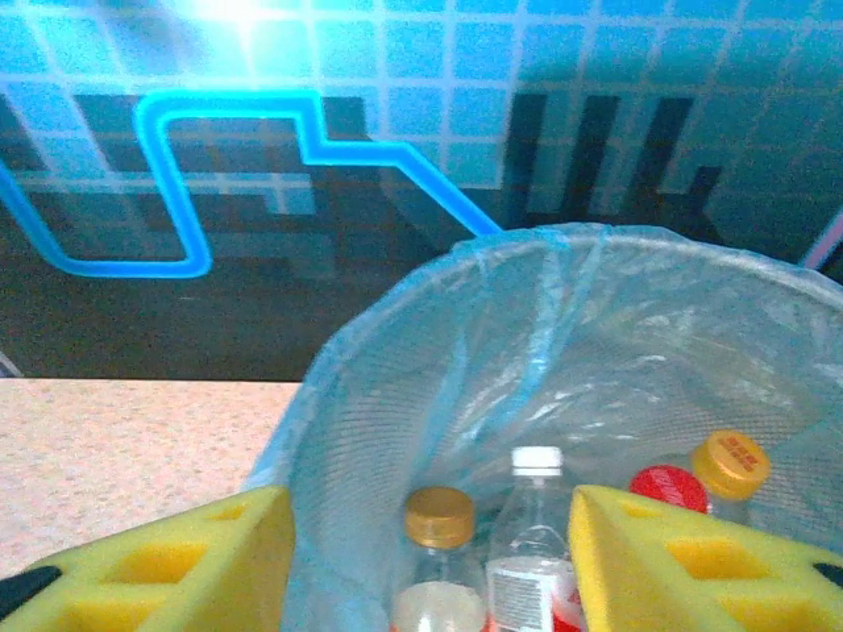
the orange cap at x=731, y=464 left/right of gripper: Right
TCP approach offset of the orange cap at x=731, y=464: 12 centimetres
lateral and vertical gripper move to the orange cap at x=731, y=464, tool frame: 14 centimetres right / 9 centimetres down
